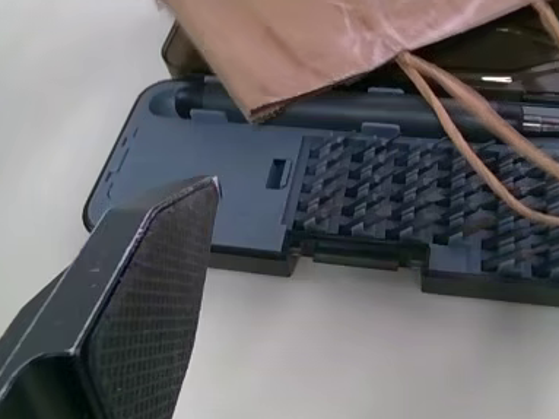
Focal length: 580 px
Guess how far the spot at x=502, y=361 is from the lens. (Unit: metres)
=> 0.186 m.
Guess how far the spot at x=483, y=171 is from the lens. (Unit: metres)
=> 0.202 m.
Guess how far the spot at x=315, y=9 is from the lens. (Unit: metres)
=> 0.233 m.
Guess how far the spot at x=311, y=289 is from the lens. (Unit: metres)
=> 0.211 m.
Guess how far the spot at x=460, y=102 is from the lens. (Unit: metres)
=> 0.219 m.
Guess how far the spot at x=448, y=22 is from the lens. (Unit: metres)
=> 0.231 m.
